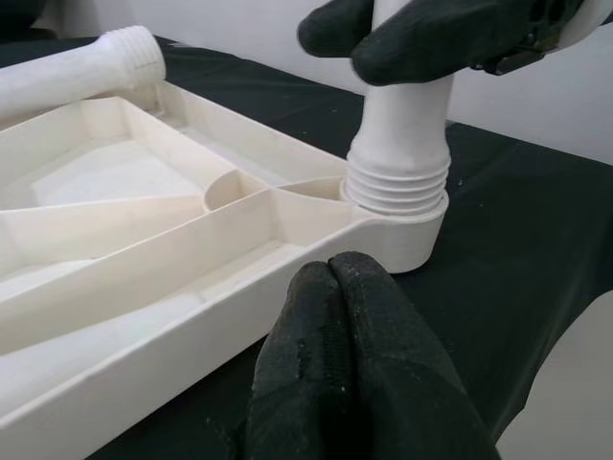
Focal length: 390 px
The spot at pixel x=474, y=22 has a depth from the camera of 13 cm.
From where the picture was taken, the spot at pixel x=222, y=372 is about 17 cm away.
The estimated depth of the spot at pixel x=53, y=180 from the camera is 31 cm.
